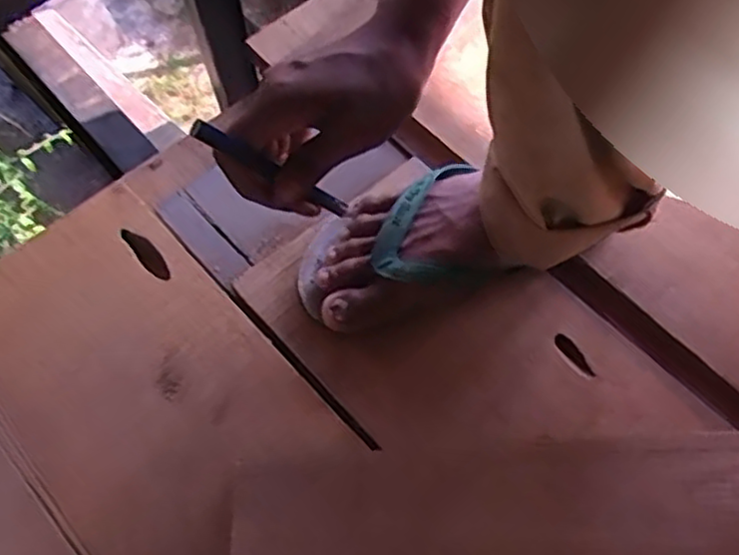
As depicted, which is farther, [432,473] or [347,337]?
[347,337]

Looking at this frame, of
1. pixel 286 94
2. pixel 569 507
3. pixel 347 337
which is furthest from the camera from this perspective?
pixel 347 337

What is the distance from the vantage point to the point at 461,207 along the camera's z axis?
1.688 feet

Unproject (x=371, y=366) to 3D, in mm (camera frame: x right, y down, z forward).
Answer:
(1, 65, 521)

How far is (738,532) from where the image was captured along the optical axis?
0.445m

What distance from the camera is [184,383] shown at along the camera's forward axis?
0.511m

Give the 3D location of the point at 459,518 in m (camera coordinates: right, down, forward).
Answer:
(0.057, 0.152, 0.451)

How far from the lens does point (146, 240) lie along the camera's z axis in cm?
55.9

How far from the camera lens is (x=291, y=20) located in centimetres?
70.7

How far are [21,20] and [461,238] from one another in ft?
2.209

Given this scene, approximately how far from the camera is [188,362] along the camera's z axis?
517 millimetres

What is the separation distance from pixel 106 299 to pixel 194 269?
7.0 centimetres

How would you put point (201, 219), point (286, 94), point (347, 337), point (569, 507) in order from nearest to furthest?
point (286, 94) < point (569, 507) < point (347, 337) < point (201, 219)

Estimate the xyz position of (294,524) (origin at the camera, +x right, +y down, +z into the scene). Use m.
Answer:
(-0.047, 0.154, 0.446)

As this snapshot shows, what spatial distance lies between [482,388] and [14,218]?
203.5 cm

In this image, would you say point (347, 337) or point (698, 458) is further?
point (347, 337)

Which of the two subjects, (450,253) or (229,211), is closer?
(450,253)

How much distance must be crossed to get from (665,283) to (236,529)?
356 millimetres

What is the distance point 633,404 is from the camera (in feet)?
1.640

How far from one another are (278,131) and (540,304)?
0.806 feet

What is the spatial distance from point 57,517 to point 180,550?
87 mm

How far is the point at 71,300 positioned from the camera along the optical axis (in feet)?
1.784

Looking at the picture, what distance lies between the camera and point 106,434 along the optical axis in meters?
0.501
